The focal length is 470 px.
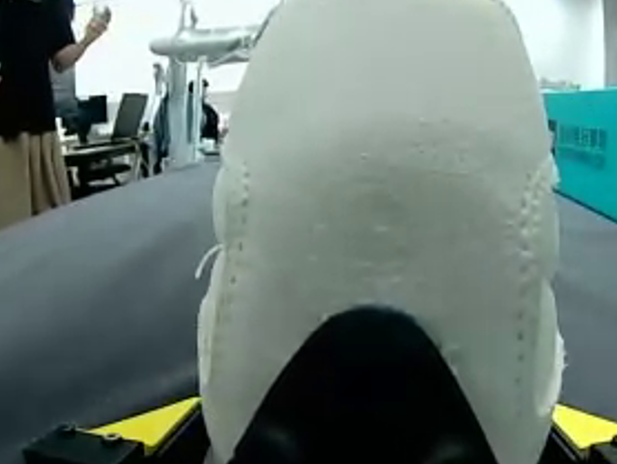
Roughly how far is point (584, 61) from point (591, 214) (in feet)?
16.685

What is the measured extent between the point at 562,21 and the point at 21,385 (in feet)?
18.154

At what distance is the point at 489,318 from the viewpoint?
6.8 cm

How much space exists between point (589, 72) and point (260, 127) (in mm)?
5515

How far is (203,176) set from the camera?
773mm

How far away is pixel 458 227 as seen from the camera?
0.067 metres

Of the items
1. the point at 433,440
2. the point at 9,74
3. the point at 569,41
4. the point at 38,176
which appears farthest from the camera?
the point at 569,41

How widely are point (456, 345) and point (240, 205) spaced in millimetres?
41

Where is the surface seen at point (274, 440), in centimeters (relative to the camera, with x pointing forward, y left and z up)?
(6.6, 0.6, -3.1)

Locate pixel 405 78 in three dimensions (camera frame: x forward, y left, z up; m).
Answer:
(0.068, -0.014, 0.024)

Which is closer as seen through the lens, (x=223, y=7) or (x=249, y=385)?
(x=249, y=385)

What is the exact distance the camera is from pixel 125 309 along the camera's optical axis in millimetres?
241

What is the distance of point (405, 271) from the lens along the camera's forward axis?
0.225ft

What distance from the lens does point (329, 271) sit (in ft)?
0.233

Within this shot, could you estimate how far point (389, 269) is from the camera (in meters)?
0.069

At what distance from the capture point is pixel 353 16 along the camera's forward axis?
71 mm

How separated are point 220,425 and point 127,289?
215 millimetres

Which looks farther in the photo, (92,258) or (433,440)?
(92,258)

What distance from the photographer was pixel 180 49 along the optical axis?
73.67 inches

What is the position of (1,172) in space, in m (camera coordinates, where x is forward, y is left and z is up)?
(1.234, 0.978, 0.187)

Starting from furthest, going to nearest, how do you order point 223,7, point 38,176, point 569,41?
point 569,41 → point 223,7 → point 38,176

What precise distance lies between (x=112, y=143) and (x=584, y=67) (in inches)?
186.60

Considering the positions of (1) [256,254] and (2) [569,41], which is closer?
(1) [256,254]
